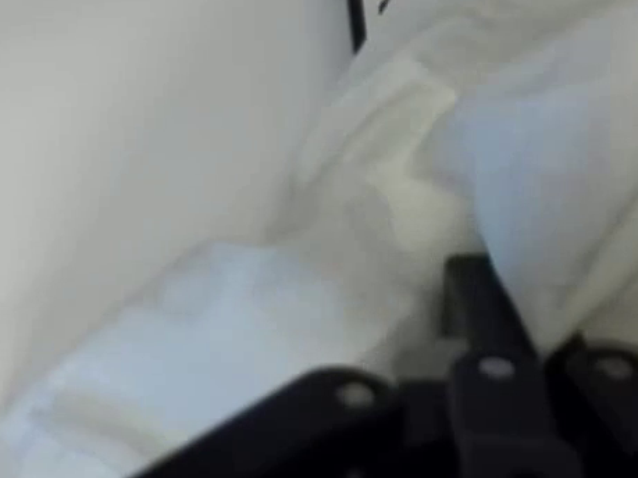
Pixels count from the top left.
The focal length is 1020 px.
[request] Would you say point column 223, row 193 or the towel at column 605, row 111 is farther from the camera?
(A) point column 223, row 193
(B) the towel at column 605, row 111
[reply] (A)
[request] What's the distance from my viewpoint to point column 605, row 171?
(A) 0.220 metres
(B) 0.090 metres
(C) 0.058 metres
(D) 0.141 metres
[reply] (D)
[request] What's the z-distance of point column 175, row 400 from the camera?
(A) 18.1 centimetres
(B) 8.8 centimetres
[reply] (A)
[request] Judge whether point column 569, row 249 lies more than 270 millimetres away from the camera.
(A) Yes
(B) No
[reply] (B)
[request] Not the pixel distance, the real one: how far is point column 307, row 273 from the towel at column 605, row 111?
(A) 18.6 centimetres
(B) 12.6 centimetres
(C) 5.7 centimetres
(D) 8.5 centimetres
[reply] (C)
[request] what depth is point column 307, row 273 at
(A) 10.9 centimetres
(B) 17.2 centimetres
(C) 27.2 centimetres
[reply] (B)
